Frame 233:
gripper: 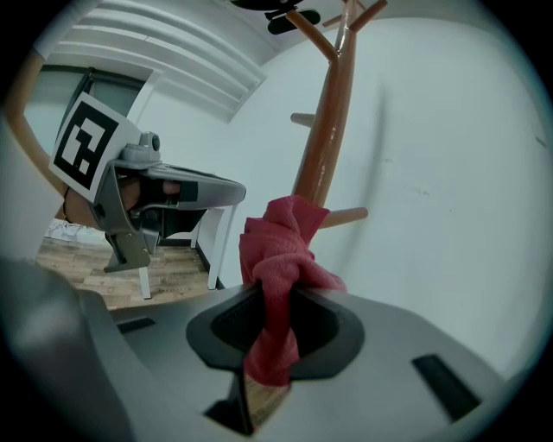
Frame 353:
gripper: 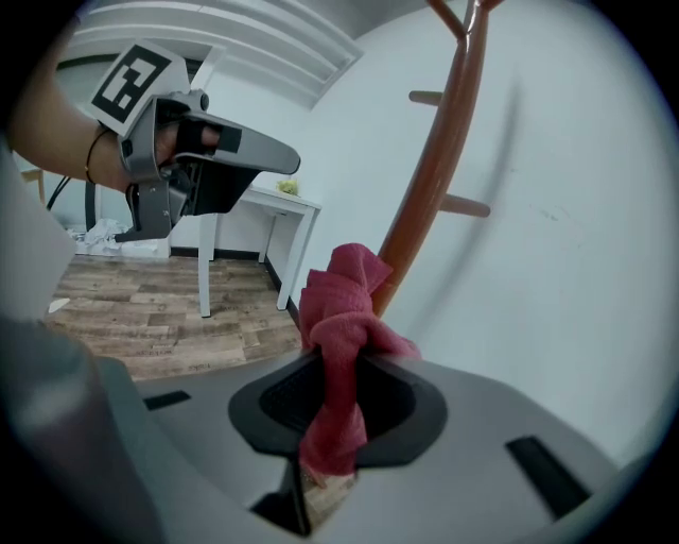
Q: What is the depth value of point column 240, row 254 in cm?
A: 125.2 centimetres
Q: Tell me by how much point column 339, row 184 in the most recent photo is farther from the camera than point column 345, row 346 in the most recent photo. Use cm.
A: 60.1 centimetres
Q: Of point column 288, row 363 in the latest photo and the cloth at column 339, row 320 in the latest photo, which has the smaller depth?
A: point column 288, row 363 in the latest photo
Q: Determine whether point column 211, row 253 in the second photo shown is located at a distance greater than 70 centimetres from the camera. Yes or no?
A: yes
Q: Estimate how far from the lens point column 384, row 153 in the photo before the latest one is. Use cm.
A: 28.0 centimetres
